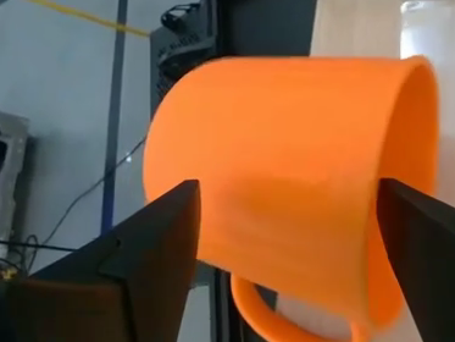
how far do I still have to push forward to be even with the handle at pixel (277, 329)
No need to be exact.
About 0.03 meters, forward only.
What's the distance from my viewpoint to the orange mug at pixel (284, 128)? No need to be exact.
It's 0.12 meters away.
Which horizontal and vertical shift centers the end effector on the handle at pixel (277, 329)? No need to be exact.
Move 0.00 meters left and 0.08 meters down to align with the handle at pixel (277, 329).
